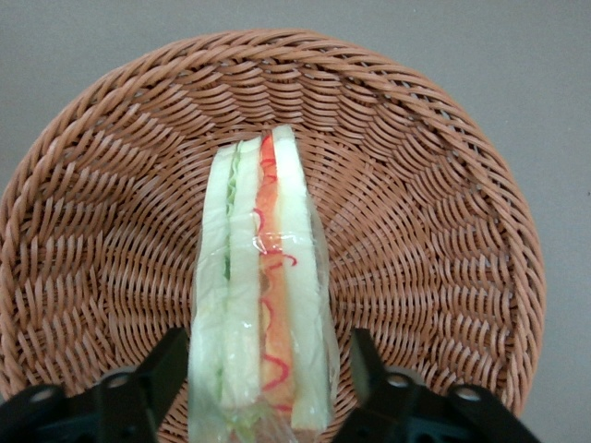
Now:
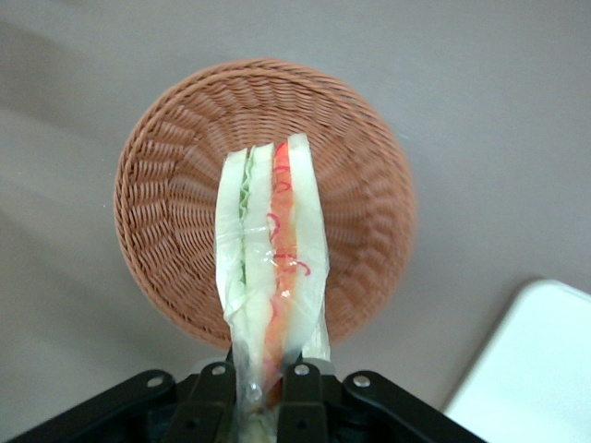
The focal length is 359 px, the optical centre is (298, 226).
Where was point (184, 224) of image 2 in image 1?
[125, 309]
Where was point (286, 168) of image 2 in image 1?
moved
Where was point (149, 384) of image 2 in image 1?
on the gripper
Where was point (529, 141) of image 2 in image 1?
out of view
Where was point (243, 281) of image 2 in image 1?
moved
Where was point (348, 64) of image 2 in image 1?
[417, 68]
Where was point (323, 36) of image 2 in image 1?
[381, 22]
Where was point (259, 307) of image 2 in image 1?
moved
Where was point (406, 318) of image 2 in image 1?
out of view
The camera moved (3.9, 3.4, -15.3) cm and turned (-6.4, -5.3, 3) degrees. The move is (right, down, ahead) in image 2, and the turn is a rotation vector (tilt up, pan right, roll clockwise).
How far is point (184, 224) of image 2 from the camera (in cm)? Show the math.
In image 1: (125, 309)
Lens distortion: small
Without the rotation = (125, 309) rotated by (6.4, 5.3, -3) degrees = (170, 273)
Shift in y = 273 - 224 = 49 px
Pixels from centre = 273 - 226 = 47 px
Depth = (focal length * move down - pixels from centre * move ahead) / shift = (359 * 3.4 - 47 * (-15.3)) / 49 = (1220.6 - (-719.1)) / 49 = 1939.7 / 49 = 39.6 cm
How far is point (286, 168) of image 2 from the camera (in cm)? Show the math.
In image 1: it moved, so can't triangulate
Depth ≈ 17.2 cm
